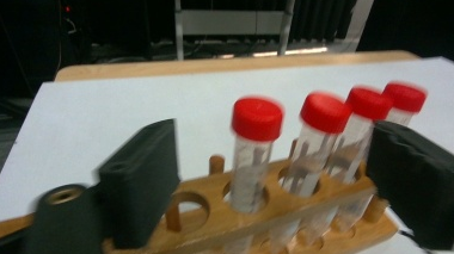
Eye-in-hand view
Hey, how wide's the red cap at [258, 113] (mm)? Approximately 19 millimeters.
